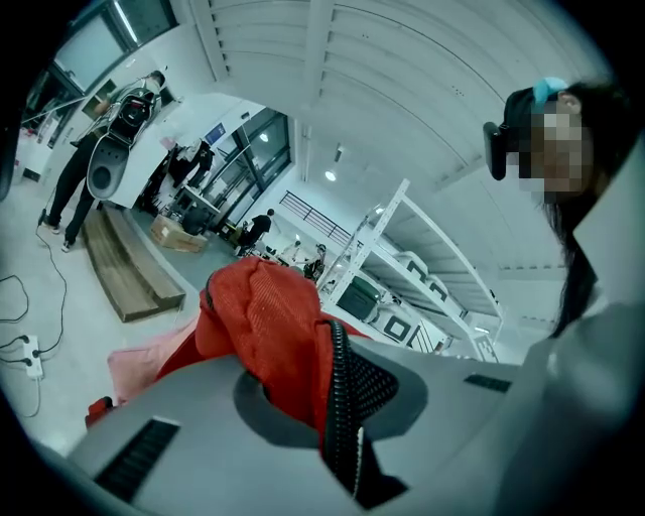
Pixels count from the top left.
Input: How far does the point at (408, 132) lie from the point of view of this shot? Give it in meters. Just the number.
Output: 1.187
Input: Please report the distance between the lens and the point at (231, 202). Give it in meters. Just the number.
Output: 4.334
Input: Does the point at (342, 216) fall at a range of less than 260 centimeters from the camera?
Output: No
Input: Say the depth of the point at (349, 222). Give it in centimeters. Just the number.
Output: 625.3
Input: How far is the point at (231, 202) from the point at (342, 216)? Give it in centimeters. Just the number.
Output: 424.6
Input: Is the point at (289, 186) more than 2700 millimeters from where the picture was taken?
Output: Yes
